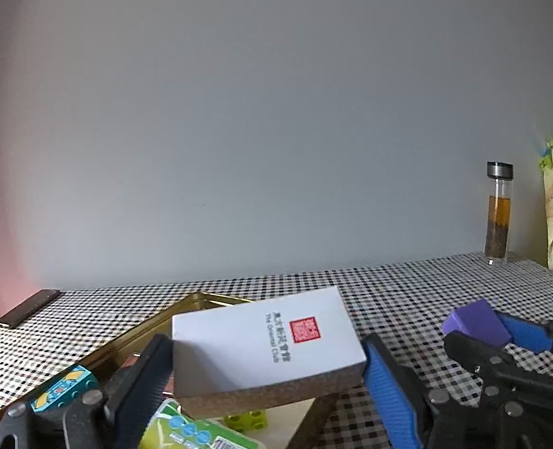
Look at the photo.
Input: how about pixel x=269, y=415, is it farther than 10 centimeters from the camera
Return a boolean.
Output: True
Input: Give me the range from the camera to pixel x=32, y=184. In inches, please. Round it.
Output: Pixel x=32, y=184 lies at roughly 18 inches from the camera.
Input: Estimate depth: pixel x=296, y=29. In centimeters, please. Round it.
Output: The z-distance from the camera to pixel x=296, y=29 is 43 centimeters.
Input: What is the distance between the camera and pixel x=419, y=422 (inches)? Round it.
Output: The estimated depth of pixel x=419, y=422 from the camera is 2 inches.
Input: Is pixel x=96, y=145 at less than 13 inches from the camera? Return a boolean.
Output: False
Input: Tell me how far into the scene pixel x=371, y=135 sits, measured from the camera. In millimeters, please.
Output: Pixel x=371, y=135 sits 473 millimeters from the camera.
